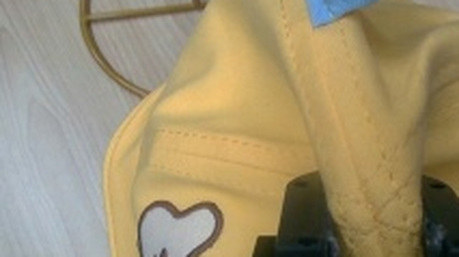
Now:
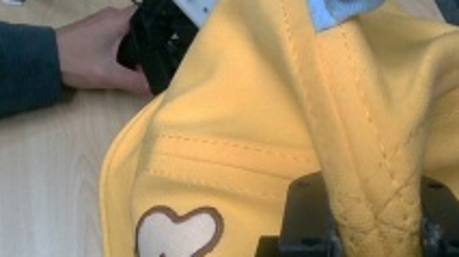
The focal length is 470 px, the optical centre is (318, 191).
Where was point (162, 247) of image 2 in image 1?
moved
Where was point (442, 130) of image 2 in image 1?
moved
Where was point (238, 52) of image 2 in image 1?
moved
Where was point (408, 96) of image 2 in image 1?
moved
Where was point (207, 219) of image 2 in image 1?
moved
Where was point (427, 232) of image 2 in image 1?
on the gripper
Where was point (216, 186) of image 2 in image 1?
moved
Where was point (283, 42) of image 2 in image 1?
moved
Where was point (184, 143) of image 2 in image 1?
moved
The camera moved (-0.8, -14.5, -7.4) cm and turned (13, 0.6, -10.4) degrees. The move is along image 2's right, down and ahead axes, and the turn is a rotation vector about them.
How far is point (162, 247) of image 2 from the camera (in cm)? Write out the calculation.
In image 1: it moved, so can't triangulate
Estimated depth ~ 11.9 cm
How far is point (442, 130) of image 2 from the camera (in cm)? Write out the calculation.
In image 1: it moved, so can't triangulate
Estimated depth ~ 12.9 cm
